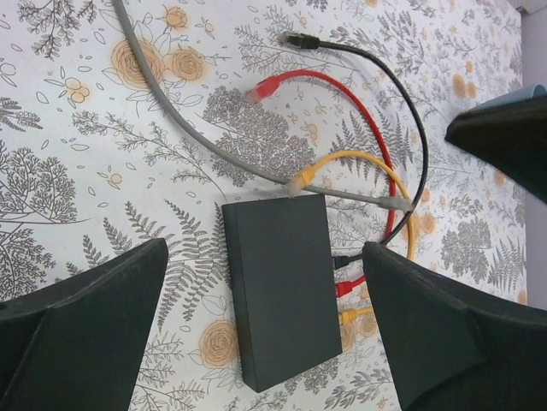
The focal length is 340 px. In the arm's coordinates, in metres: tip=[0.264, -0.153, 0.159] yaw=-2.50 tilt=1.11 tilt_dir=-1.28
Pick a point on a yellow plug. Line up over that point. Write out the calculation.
Yellow plug: pixel (302, 179)
Going straight down, the gripper lands at: (163, 248)
Error right in the image: about 0.116 m
Error up in the image: about 0.064 m
Image right, in the arm's axes = (cos(yaw), sin(yaw)) = (cos(-2.50), sin(-2.50)) = (-0.801, -0.598)
Image up, in the arm's axes = (-sin(yaw), cos(yaw)) = (0.598, -0.801)
Move = error right * image right + error up * image up = 0.116 * (-0.801, -0.598) + 0.064 * (0.598, -0.801) = (-0.055, -0.121) m
Goal = tip + move = (0.264, -0.153) + (-0.055, -0.121) = (0.209, -0.274) m
Distance to move = sqrt((-0.055)^2 + (-0.121)^2) = 0.133 m
Already lined up (within 0.02 m)? 0.133 >= 0.02, so no
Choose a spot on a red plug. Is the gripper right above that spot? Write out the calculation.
Red plug: pixel (267, 87)
Going straight down, the gripper lands at: (163, 248)
Error right in the image: about 0.090 m
Error up in the image: about 0.154 m
Image right, in the arm's axes = (cos(yaw), sin(yaw)) = (cos(-2.50), sin(-2.50)) = (-0.801, -0.598)
Image up, in the arm's axes = (-sin(yaw), cos(yaw)) = (0.598, -0.801)
Move = error right * image right + error up * image up = 0.090 * (-0.801, -0.598) + 0.154 * (0.598, -0.801) = (0.020, -0.177) m
Goal = tip + move = (0.264, -0.153) + (0.020, -0.177) = (0.284, -0.330) m
Distance to move = sqrt(0.020^2 + (-0.177)^2) = 0.178 m
Lined up (within 0.02 m)? 0.178 >= 0.02, so no
